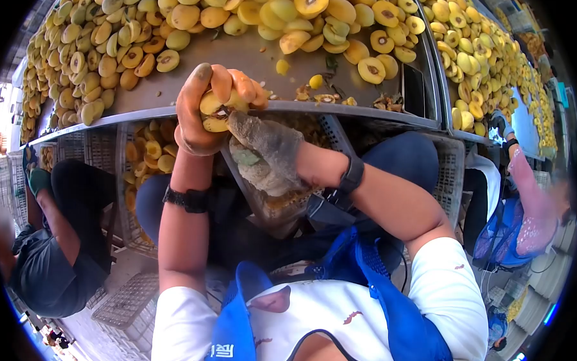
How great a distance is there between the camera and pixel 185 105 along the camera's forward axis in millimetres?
199

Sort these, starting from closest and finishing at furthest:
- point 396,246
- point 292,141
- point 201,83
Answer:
point 201,83
point 292,141
point 396,246

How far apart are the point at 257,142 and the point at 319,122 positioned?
52.6cm

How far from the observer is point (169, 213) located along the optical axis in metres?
0.267

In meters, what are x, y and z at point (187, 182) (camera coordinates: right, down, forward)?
(-0.152, 0.004, 0.268)

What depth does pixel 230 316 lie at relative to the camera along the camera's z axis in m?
0.212

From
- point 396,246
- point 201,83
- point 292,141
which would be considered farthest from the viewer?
point 396,246

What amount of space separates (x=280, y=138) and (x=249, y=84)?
0.073 meters

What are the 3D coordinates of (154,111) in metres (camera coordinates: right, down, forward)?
(-0.299, -0.153, 0.344)

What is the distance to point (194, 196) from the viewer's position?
0.918 ft

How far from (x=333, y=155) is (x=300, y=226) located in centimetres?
42.0

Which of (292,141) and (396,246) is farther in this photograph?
(396,246)

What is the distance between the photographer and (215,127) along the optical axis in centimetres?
24.3

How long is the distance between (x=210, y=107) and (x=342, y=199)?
0.207 metres

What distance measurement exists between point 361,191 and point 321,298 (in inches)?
6.45

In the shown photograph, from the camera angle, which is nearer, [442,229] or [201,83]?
[201,83]

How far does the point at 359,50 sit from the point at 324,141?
373 millimetres

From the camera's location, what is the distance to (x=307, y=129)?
669 mm

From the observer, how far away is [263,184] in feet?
0.866

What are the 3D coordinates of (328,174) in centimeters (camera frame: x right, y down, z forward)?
(5.1, -0.8, 24.8)

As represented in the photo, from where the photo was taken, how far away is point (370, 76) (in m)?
0.398

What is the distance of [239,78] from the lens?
0.657 feet
